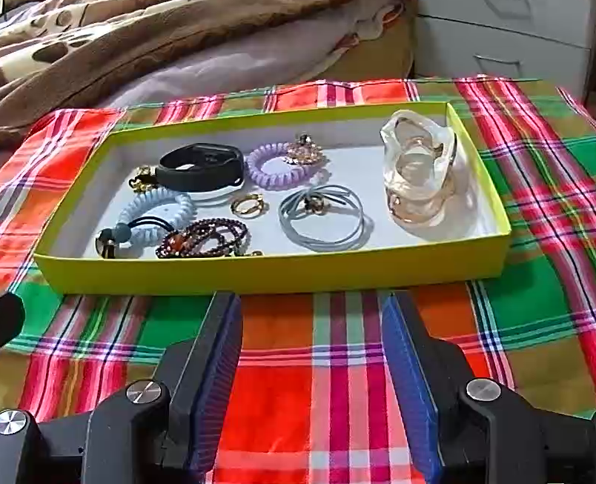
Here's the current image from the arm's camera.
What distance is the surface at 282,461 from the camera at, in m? 0.183 m
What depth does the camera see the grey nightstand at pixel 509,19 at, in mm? 742 mm
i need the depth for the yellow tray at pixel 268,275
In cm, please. 23.9 cm
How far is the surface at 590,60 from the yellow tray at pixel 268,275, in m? 0.827 m
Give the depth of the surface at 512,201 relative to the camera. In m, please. 0.283 m
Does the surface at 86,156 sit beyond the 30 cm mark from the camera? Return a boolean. True
